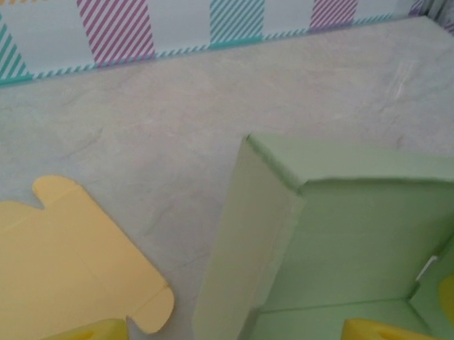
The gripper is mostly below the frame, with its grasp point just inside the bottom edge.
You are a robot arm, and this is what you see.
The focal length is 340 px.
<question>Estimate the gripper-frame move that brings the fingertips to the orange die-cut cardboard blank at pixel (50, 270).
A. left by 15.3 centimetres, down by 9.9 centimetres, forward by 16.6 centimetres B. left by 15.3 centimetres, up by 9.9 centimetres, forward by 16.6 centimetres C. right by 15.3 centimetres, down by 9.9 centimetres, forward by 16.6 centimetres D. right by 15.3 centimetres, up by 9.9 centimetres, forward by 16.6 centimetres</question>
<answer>A. left by 15.3 centimetres, down by 9.9 centimetres, forward by 16.6 centimetres</answer>
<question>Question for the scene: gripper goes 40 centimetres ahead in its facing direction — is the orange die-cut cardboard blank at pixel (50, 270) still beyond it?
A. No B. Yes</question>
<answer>A. No</answer>
